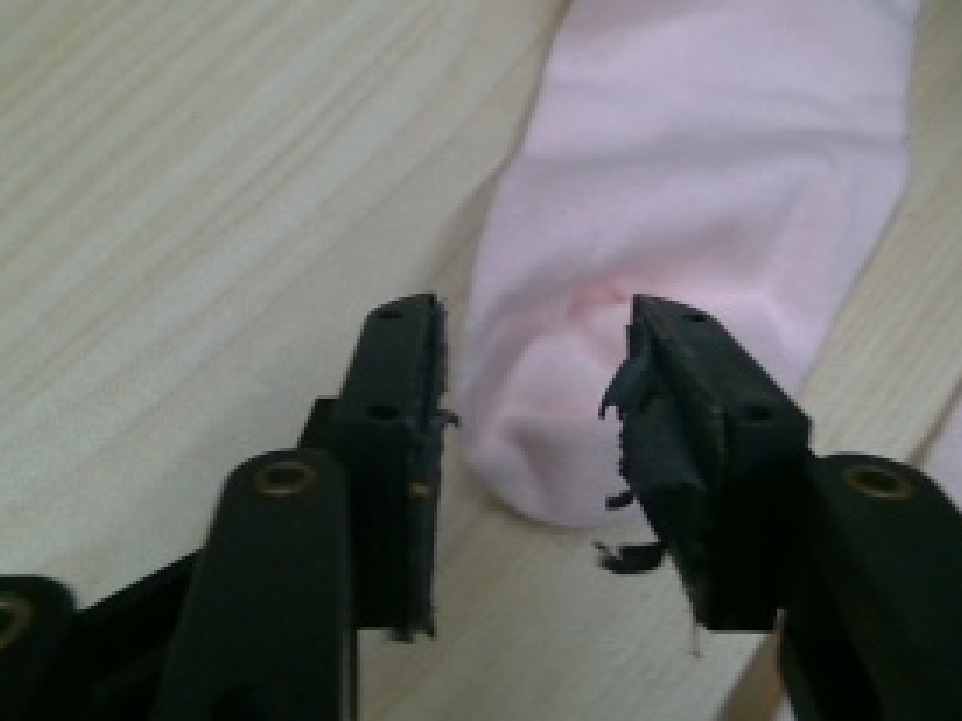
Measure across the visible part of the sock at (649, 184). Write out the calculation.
True size ≈ 7.7 cm
Opposite edges: (521, 142), (867, 256)
Size in pixels = √((867 - 521)² + (256 - 142)²) = 364 px
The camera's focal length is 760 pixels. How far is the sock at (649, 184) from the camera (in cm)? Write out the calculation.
Depth = focal length · true size / size in pixels = 760 · 7.7 / 364 = 16.1 cm
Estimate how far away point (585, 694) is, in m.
0.134
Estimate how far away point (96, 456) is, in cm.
14.2
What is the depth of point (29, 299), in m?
0.149
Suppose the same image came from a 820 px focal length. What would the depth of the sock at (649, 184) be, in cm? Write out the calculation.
Depth = focal length · true size / size in pixels = 820 · 7.7 / 364 = 17.3 cm
